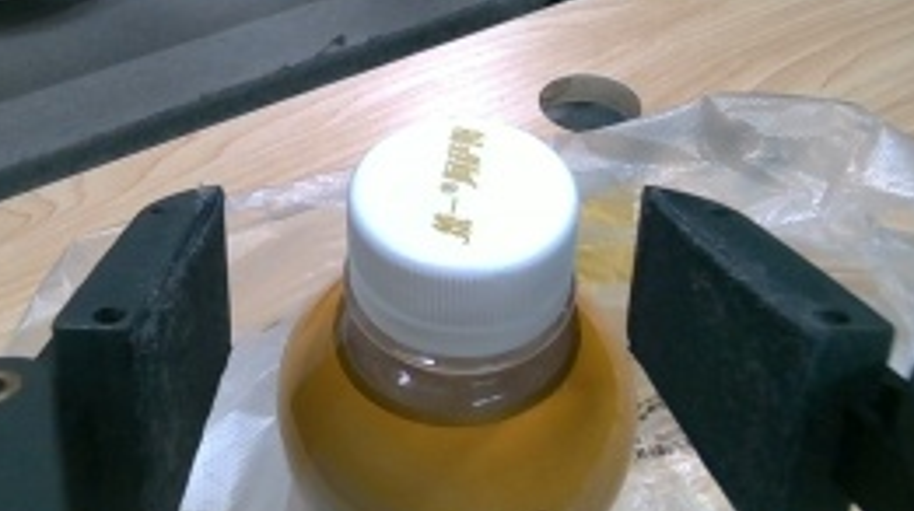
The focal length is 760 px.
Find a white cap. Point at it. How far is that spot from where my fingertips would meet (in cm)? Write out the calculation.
Where the fingertips would meet: at (415, 250), depth ≈ 11.4 cm
White cap: at (460, 187), depth ≈ 9.6 cm
Forward = object depth - fingertip depth = 9.6 - 11.4 = -1.8 cm
Right of the fingertips ≈ 0.4 cm
Down from the fingertips ≈ -0.9 cm
Straight-line distance = √(forward² + right² + down²) = √((-1.8)² + 0.4² + (-0.9)²) = 2.1 cm
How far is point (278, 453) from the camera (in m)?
0.17
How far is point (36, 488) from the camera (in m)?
0.05
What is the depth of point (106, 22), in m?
1.64
